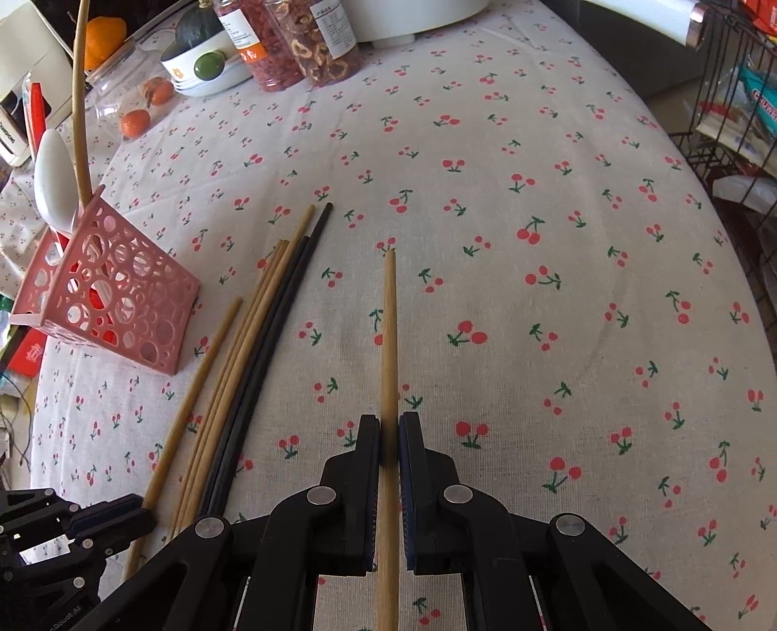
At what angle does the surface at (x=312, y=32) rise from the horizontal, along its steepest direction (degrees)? approx. 88°
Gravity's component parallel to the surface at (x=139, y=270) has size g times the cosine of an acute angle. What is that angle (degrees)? approx. 1°
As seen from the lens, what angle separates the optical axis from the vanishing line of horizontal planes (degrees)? approx. 63°
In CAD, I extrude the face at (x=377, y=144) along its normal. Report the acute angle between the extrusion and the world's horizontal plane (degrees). approx. 90°
